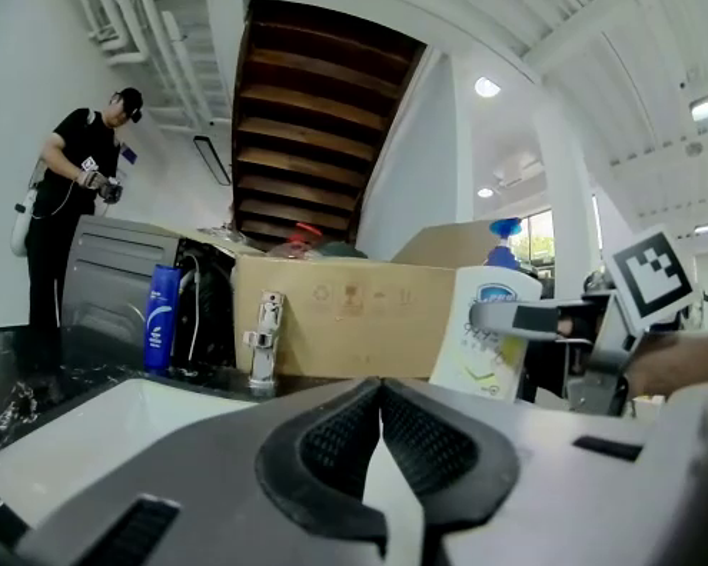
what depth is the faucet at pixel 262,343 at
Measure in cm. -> approx. 29.2 centimeters
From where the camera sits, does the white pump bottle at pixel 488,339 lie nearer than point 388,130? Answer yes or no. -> yes
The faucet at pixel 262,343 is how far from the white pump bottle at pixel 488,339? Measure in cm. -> approx. 28.1 centimeters
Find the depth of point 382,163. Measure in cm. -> approx. 206.3 centimeters
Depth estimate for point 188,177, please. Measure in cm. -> approx. 251.1 centimeters
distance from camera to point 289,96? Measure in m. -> approx. 1.334 meters
